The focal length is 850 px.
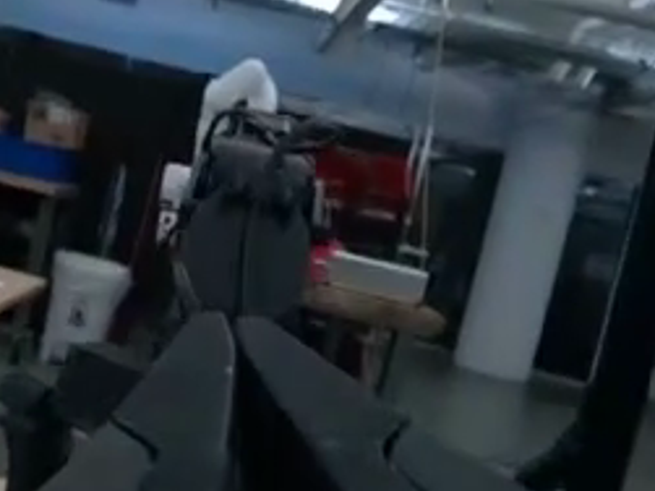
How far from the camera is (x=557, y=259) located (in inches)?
213.35

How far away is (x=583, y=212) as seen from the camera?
5.465m

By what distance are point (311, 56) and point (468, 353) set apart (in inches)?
79.14

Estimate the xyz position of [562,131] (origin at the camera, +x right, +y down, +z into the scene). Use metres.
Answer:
(1.373, -0.688, 5.430)

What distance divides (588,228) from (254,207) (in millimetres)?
5301

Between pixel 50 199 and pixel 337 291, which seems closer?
pixel 337 291

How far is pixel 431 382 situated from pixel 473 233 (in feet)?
3.035

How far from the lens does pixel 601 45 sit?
5.150 meters

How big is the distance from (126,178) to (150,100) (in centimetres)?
49.1

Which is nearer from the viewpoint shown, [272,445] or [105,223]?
[272,445]

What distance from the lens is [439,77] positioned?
528.1cm

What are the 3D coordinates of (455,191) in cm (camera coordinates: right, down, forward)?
(73.9, -32.6, 533.4)

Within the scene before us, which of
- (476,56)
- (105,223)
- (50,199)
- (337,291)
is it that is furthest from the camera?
(476,56)

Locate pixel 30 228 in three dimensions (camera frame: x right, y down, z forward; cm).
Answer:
(-149.1, -8.2, 407.1)

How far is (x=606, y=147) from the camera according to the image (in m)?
5.486

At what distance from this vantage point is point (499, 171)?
5.381 m

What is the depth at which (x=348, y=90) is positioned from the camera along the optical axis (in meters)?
5.156

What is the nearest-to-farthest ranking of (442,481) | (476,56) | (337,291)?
(442,481) < (337,291) < (476,56)

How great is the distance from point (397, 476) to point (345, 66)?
520.4 centimetres

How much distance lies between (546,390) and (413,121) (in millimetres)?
1838

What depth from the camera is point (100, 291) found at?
168.85 inches

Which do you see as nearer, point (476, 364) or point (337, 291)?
point (337, 291)

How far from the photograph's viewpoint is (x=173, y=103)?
15.571ft
